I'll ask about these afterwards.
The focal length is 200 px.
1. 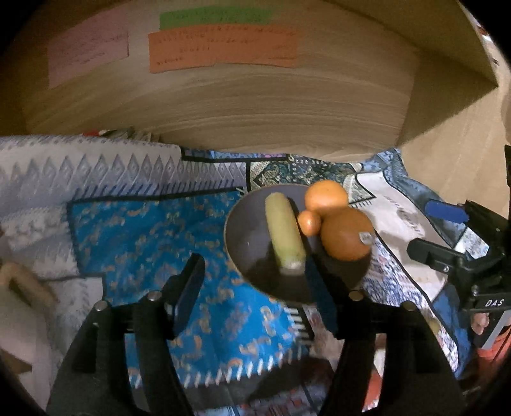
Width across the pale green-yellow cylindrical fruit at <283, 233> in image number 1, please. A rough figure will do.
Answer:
3 cm.
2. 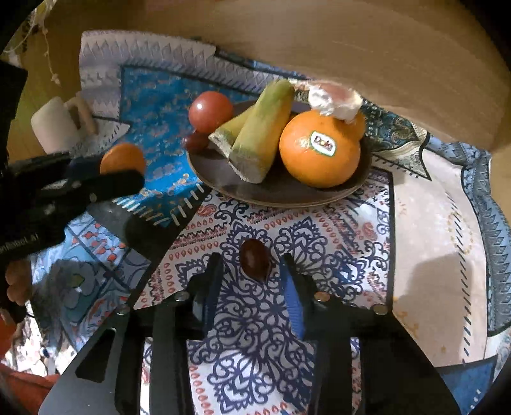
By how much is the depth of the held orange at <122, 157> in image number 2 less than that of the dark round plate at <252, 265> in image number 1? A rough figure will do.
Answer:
11 cm.
